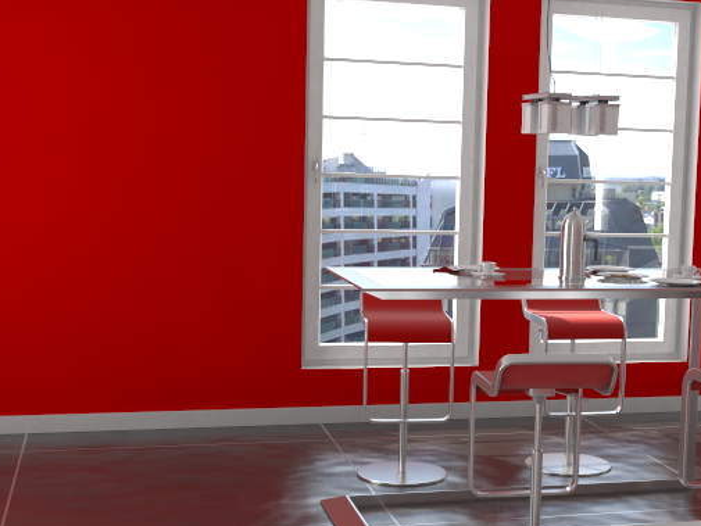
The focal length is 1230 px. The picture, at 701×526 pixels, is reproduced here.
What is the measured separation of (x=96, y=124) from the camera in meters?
6.41

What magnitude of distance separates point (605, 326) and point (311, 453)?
1580 millimetres

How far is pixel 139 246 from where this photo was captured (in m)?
6.50

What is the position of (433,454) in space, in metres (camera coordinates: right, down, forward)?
(0.41, 0.95, 6.07)

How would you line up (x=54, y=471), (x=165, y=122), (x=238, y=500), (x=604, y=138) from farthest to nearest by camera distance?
1. (x=604, y=138)
2. (x=165, y=122)
3. (x=54, y=471)
4. (x=238, y=500)

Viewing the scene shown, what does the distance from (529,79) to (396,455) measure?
7.38 ft

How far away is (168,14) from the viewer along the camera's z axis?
6.42 meters

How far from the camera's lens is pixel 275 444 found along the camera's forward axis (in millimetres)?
6258

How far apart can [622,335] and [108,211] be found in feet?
8.80

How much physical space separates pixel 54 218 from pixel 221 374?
1162 mm

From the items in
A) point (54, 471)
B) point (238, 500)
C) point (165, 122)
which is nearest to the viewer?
point (238, 500)

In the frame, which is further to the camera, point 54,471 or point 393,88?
point 393,88

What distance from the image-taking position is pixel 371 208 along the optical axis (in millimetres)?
6840

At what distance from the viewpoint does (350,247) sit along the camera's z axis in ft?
22.4

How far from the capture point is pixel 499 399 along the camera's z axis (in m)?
6.95

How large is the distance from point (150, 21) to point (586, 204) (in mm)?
2616

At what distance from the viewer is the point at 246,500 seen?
5263 mm

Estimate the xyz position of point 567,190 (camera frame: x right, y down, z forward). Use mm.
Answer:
(1251, -419, 7046)

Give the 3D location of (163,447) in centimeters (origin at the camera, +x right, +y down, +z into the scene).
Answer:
(-92, 91, 619)

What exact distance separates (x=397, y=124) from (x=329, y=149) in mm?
403

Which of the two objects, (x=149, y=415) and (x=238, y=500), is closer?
(x=238, y=500)

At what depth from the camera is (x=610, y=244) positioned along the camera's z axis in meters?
7.13

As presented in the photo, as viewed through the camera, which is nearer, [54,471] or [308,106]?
[54,471]
